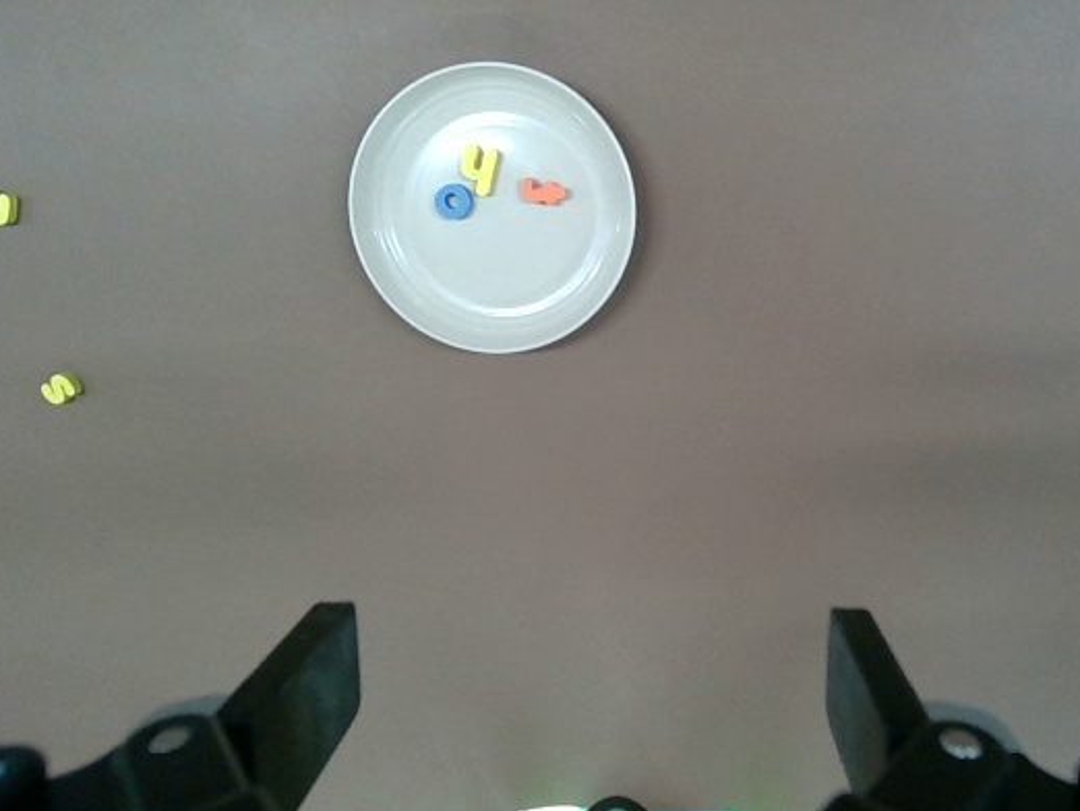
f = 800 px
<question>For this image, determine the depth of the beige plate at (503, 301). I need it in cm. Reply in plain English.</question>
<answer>In this image, the depth of the beige plate at (503, 301) is roughly 58.2 centimeters.</answer>
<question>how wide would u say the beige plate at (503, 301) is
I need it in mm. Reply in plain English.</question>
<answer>For the beige plate at (503, 301), the width is 201 millimeters.</answer>
